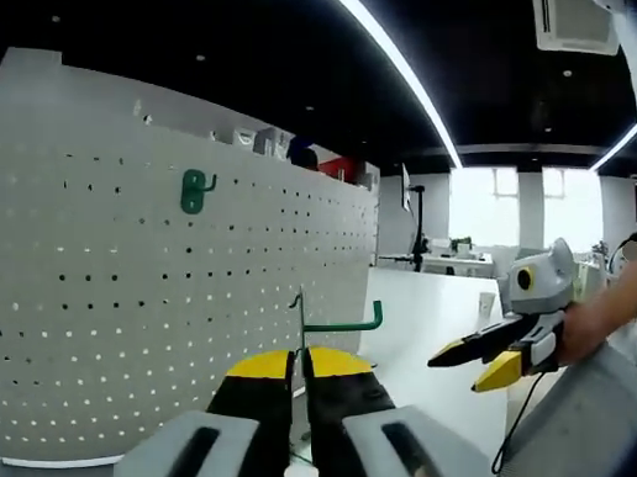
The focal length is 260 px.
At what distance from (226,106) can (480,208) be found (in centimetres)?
500.2

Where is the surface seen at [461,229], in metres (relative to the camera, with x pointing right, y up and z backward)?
(2.953, 0.148, -4.821)

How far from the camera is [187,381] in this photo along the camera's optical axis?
0.772 ft

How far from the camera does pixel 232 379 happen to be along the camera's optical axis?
0.076 m

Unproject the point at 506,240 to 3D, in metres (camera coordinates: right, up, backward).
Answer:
(3.865, -0.096, -4.323)

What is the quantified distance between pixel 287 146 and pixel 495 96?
3.099m

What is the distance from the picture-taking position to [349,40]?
6.641 ft

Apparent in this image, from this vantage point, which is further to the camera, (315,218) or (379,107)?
(379,107)

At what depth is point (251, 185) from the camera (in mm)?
294

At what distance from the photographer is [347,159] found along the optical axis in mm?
4610

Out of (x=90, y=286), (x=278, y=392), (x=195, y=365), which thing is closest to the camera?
(x=278, y=392)

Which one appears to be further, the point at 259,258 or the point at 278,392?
the point at 259,258

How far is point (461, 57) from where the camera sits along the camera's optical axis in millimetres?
2076

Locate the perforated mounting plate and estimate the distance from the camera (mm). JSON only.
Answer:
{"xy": [82, 296], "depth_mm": 150}

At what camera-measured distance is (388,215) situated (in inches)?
211.68

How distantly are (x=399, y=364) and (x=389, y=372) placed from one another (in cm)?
4.7

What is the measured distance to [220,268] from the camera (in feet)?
0.883

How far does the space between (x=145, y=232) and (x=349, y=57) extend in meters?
2.912

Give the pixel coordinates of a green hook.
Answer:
(338, 328)
